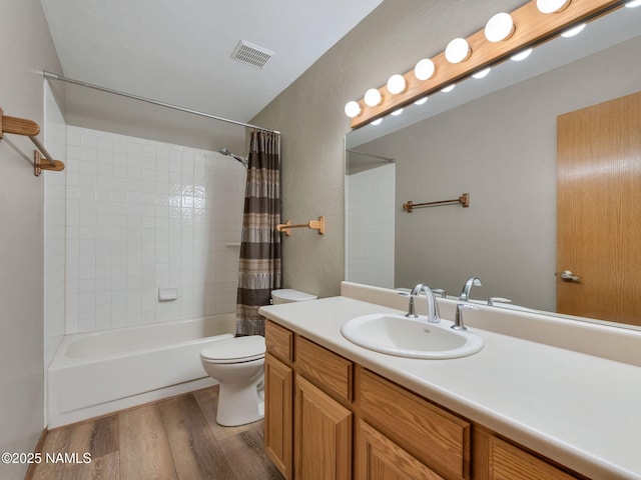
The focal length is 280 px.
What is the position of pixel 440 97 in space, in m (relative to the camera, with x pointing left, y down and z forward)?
(-0.54, -0.64, 1.27)

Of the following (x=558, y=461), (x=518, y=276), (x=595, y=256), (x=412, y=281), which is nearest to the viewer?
(x=558, y=461)

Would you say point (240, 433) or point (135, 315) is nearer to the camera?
point (240, 433)

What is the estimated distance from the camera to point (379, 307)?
144 centimetres

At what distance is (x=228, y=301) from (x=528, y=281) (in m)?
2.71

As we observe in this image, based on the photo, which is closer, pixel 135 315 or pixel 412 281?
pixel 412 281

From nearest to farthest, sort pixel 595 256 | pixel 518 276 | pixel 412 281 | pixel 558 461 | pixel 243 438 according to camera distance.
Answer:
1. pixel 558 461
2. pixel 595 256
3. pixel 518 276
4. pixel 412 281
5. pixel 243 438

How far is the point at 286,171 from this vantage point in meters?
2.39

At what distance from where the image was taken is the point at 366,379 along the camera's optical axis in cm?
84

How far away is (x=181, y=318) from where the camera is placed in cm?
276

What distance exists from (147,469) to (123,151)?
2416mm

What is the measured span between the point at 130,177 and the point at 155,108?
2.29 ft

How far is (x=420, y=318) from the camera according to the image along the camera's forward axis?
3.76 ft

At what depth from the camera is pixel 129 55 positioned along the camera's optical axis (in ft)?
6.36

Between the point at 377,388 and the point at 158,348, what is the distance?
1871mm

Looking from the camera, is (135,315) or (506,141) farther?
(135,315)

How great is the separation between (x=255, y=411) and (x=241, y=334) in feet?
2.05

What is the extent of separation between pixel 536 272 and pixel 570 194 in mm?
274

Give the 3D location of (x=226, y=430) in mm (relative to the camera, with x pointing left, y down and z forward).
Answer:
(569, 1159, 1708)

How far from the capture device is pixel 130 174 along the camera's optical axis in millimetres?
2549

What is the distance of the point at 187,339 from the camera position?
2717 mm

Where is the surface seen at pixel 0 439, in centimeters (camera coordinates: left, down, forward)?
(115, 72, 101)

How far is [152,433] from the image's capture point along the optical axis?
168cm
